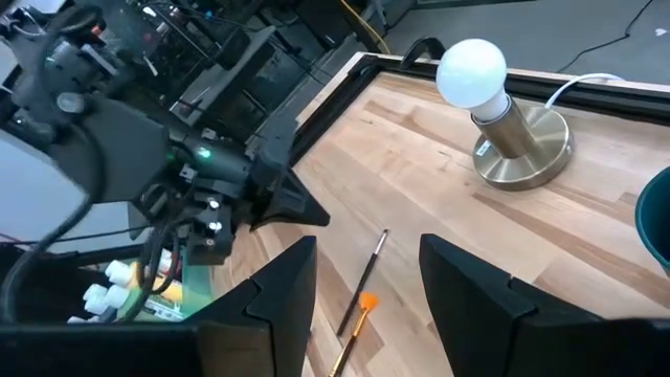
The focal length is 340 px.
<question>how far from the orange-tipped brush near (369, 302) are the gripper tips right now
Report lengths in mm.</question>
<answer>300</answer>
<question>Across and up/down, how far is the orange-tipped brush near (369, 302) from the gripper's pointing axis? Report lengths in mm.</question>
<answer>20 to the right, then 202 down</answer>
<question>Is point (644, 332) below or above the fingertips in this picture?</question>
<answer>below</answer>
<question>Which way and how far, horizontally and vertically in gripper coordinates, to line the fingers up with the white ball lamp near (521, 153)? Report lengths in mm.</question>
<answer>171 to the right, then 32 down</answer>
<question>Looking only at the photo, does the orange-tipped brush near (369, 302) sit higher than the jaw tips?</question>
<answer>no</answer>
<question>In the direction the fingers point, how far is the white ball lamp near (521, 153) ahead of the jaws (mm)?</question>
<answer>237</answer>
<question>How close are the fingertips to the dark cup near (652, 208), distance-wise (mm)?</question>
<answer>169</answer>
